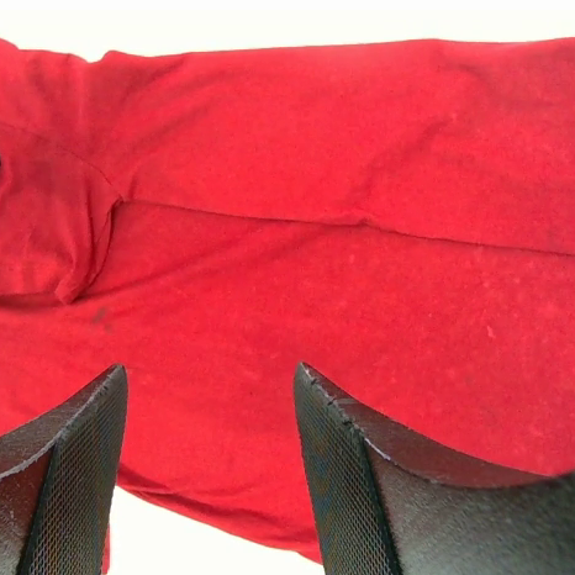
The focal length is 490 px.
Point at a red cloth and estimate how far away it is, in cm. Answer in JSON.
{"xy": [305, 222], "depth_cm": 33.4}
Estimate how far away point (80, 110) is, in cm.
39.0
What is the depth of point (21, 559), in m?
0.07
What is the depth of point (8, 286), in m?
0.44
